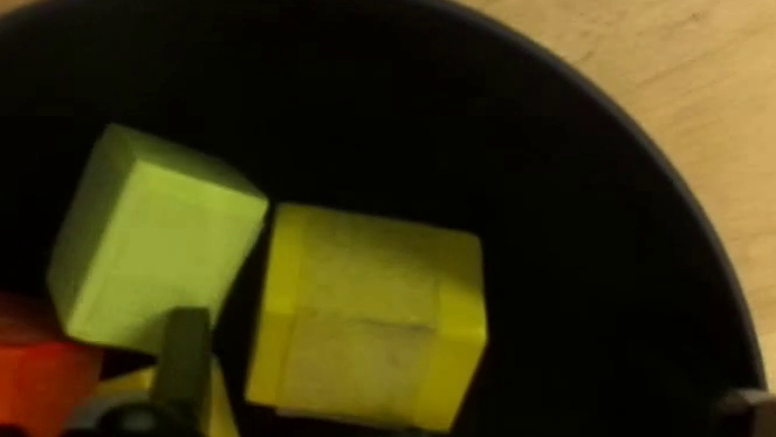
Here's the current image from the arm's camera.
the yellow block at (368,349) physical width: 4 cm
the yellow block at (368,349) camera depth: 15 cm
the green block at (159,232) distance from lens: 14 cm
